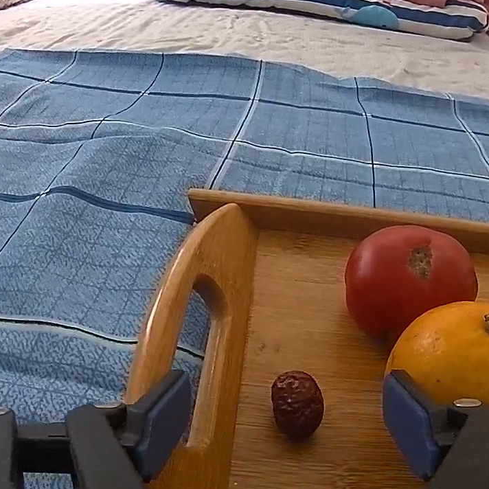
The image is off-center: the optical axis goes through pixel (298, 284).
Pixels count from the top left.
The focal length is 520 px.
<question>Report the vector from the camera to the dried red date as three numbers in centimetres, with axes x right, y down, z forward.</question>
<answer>(0.3, 5.3, 17.9)</answer>
